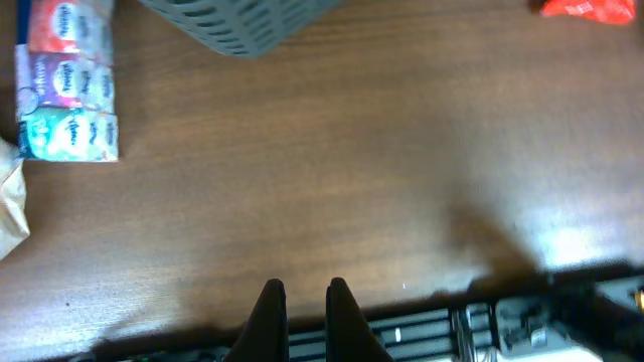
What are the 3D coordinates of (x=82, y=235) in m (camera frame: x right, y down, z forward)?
(-0.287, 0.064, 0.385)

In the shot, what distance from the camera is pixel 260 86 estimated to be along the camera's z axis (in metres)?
0.380

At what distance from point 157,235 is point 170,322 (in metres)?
0.106

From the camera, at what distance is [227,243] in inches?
15.24

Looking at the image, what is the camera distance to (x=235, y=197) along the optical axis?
0.385m

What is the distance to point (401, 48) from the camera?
37.9 centimetres

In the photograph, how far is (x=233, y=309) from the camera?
0.390 meters

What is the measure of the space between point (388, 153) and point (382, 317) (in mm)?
197

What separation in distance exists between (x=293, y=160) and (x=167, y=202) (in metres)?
0.157

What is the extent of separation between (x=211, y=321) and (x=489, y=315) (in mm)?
329

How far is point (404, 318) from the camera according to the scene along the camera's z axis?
38.0cm

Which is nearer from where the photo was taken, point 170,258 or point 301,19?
point 301,19

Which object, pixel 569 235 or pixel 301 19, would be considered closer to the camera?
pixel 301 19

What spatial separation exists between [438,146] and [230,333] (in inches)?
13.11

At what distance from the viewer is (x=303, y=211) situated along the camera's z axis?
386 millimetres

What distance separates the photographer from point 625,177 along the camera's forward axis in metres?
0.386

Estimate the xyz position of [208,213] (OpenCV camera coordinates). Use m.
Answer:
(-0.135, 0.037, 0.385)

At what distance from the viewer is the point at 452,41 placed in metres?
0.379

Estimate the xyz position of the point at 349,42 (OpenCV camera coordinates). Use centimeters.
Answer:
(3.1, -16.2, 37.8)

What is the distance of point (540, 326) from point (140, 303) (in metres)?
0.473

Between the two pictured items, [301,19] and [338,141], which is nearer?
[301,19]
